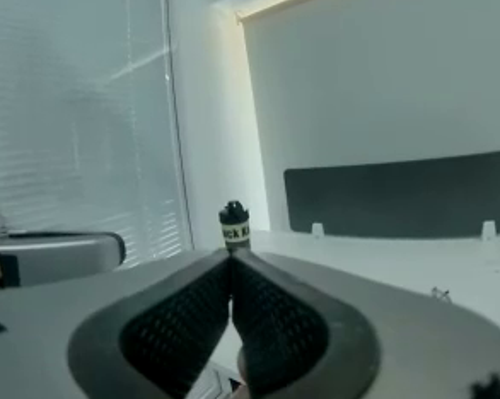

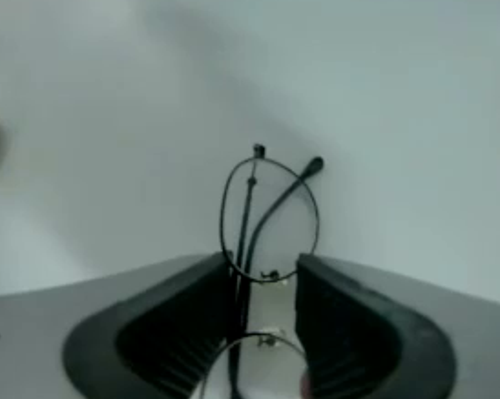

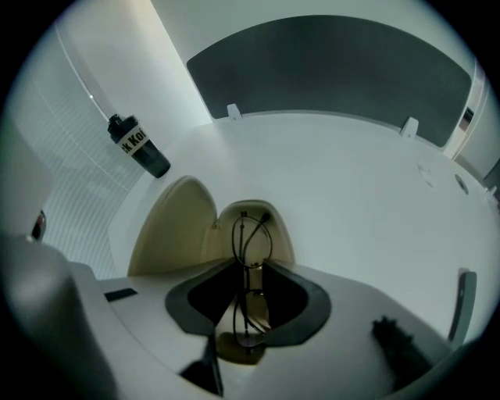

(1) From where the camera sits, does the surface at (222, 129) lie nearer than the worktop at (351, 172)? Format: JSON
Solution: {"value": false}
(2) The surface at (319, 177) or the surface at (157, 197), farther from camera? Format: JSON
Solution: {"value": "surface at (157, 197)"}
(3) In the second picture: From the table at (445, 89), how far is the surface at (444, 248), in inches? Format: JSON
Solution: {"value_in": 3.9}
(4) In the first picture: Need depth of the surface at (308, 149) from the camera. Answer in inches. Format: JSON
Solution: {"value_in": 40.9}
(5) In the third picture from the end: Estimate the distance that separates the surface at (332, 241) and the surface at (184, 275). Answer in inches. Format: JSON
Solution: {"value_in": 33.2}
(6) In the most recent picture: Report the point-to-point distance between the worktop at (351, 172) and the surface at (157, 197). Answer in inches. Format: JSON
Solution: {"value_in": 16.2}
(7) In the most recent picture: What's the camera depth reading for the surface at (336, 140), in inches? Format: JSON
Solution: {"value_in": 7.5}
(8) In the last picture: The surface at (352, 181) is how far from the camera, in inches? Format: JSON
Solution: {"value_in": 5.6}
